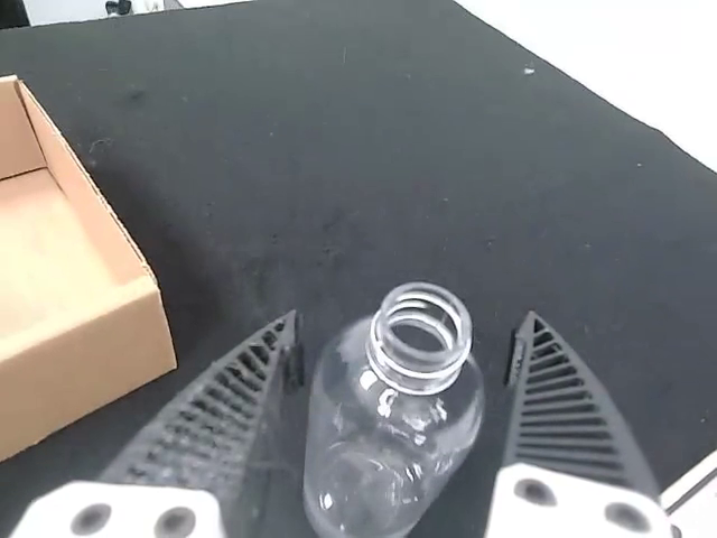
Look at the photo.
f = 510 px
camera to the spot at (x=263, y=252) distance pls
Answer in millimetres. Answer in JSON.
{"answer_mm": 244}

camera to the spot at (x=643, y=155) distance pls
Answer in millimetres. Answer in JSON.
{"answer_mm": 335}

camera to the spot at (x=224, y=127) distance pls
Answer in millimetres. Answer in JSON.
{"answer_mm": 303}

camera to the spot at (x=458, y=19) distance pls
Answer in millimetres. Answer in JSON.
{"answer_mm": 432}

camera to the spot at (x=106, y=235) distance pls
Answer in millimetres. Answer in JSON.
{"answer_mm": 201}

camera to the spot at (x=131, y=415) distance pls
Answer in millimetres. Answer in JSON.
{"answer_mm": 186}

